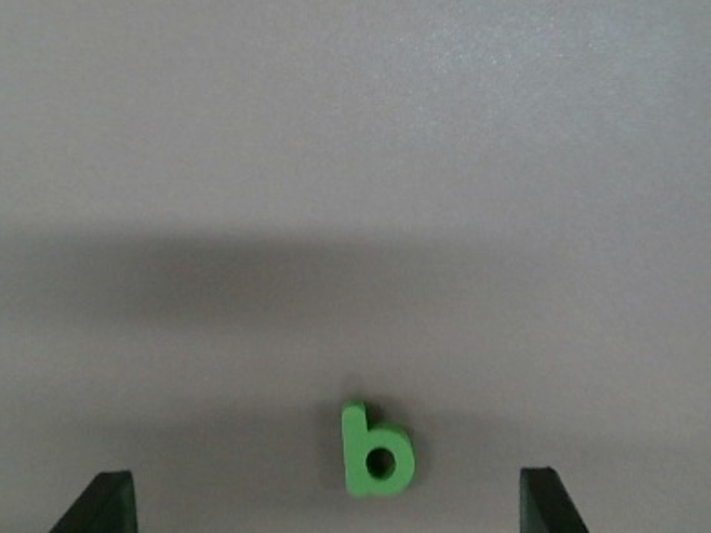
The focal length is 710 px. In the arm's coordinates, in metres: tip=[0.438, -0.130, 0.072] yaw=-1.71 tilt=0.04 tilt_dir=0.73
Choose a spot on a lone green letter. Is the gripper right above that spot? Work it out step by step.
Lone green letter: at (379, 448)
Spot straight below the gripper: (348, 379)
Offset right in the image ≈ 0.011 m
Offset up in the image ≈ -0.022 m
Image right, in the arm's axes = (cos(yaw), sin(yaw)) = (cos(-1.71), sin(-1.71)) = (-0.139, -0.990)
Image up, in the arm's axes = (-sin(yaw), cos(yaw)) = (0.990, -0.139)
Move = offset right · image right + offset up · image up = 0.011 · (-0.139, -0.990) + (-0.022) · (0.990, -0.139) = (-0.023, -0.008) m
New position = tip + move = (0.438, -0.130) + (-0.023, -0.008) = (0.415, -0.138) m
Distance to move = √((-0.023)² + (-0.008)²) = 0.024 m
Lined up (within 0.02 m)? 0.024 ≥ 0.02, so no
